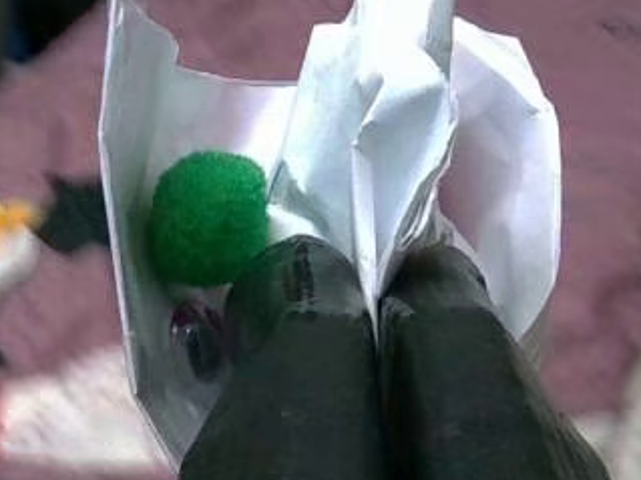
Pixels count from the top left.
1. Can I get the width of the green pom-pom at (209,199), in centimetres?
It's about 1.5 centimetres across.
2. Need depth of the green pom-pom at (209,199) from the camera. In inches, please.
Roughly 4.1 inches from the viewpoint.
